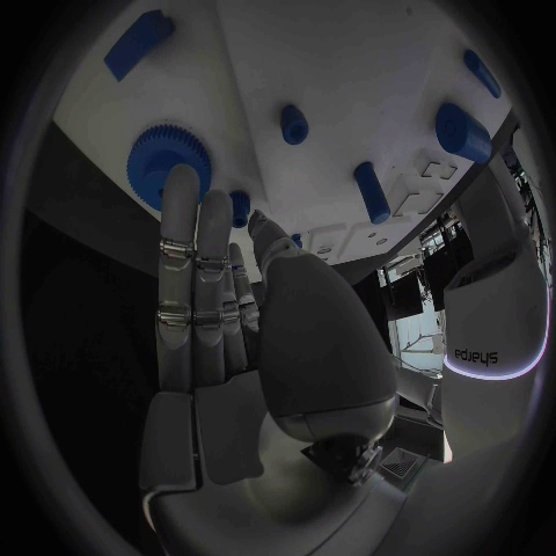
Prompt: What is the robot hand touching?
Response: Its fingers appear to be at or near a blue part on the pale surface, though a firm grip isn't clear.

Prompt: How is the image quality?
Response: The image is dim, with fisheye distortion and dark corners.

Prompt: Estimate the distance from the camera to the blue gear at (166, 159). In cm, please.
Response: From the lens, the blue gear at (166, 159) is about 6.8 cm away.

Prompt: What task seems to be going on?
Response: Handling or assembling blue parts

